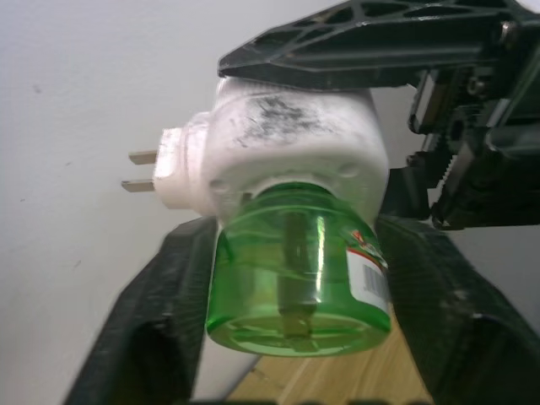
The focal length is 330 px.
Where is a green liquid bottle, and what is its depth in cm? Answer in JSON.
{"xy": [299, 290], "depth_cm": 6.6}
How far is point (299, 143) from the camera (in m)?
0.080
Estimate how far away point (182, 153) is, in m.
0.098
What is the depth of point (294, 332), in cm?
7.5
